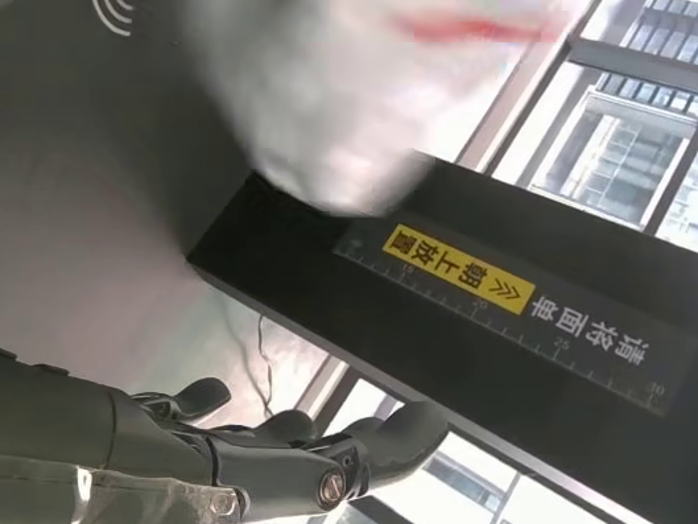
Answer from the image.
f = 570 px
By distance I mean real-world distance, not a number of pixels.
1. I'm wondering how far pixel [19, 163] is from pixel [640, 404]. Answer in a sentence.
The estimated distance from pixel [19, 163] to pixel [640, 404] is 24.9 centimeters.
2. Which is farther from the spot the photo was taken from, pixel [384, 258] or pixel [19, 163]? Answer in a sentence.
Between pixel [384, 258] and pixel [19, 163], the one lying at greater depth is pixel [384, 258].
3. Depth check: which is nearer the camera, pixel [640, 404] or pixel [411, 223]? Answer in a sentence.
Comparing pixel [640, 404] with pixel [411, 223], the nearer to the camera is pixel [640, 404].
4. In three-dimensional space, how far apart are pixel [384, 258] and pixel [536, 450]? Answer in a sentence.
Measured in 3D, the distance from pixel [384, 258] to pixel [536, 450] is 10.6 centimeters.
